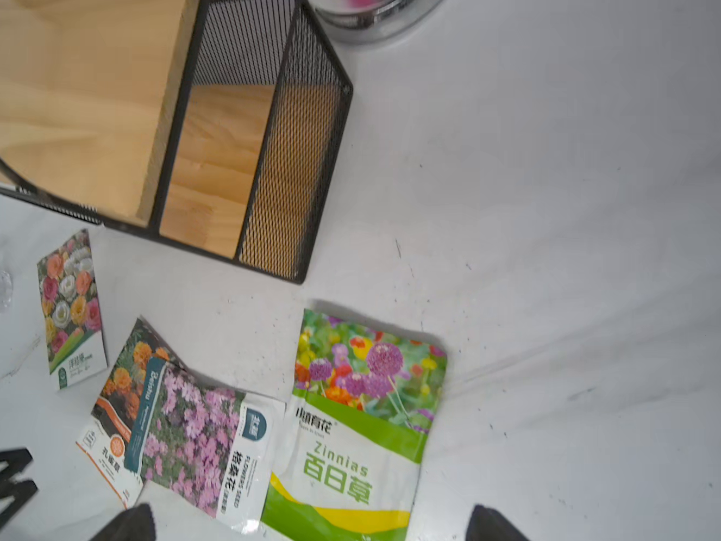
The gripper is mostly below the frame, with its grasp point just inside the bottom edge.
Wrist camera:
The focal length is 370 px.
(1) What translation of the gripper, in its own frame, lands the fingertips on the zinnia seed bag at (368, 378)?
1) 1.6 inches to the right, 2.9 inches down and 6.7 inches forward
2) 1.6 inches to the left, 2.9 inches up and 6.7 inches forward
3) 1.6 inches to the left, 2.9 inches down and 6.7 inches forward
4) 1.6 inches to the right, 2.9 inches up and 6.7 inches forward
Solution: 1
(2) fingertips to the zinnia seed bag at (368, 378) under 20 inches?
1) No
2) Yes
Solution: 2
